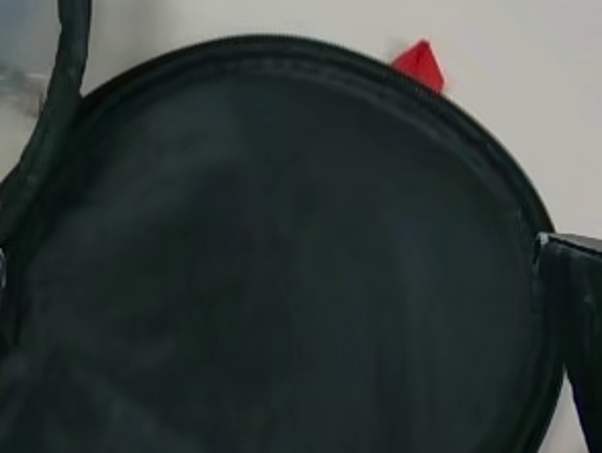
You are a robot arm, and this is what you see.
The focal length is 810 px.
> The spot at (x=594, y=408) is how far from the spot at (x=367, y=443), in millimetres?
~152 millimetres.
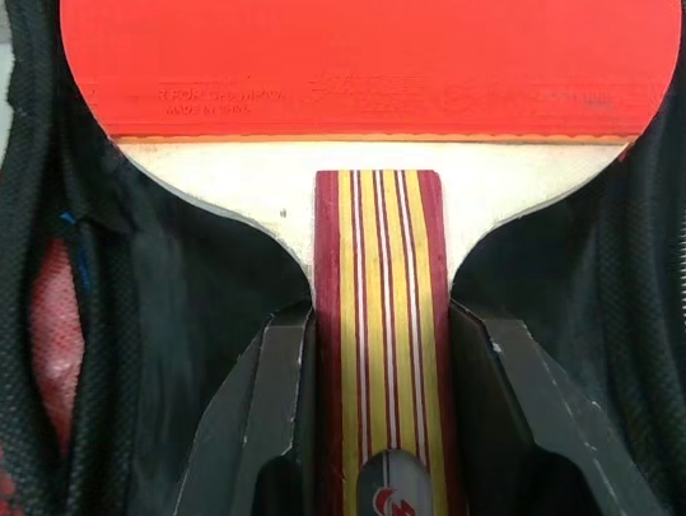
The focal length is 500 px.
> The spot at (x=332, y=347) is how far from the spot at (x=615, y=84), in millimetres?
~89 millimetres.
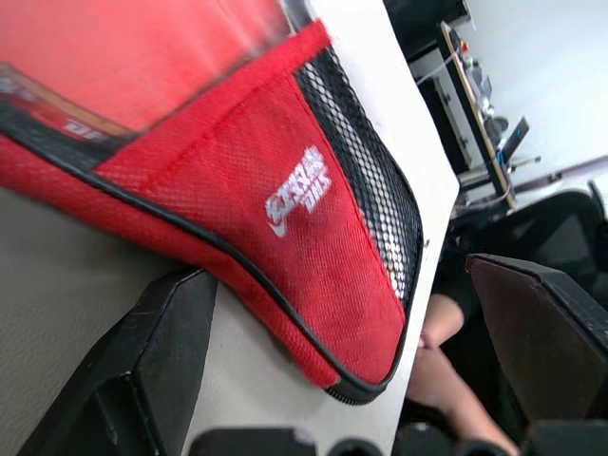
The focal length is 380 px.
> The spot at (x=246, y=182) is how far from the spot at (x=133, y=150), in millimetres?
~31 millimetres.
